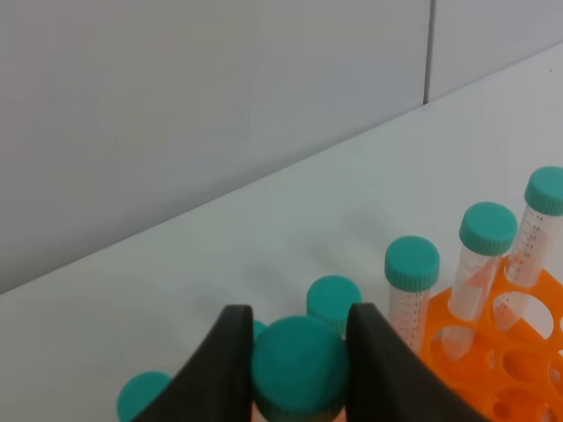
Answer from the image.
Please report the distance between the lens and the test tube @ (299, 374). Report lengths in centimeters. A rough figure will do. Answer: 10 centimeters
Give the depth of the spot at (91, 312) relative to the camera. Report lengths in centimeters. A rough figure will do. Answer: 35 centimeters
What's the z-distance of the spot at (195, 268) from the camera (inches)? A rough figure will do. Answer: 14 inches
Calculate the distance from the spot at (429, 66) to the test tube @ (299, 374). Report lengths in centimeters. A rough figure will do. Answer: 39 centimeters
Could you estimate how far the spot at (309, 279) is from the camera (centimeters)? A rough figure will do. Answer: 35 centimeters
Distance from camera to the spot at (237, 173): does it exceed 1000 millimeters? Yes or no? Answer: no
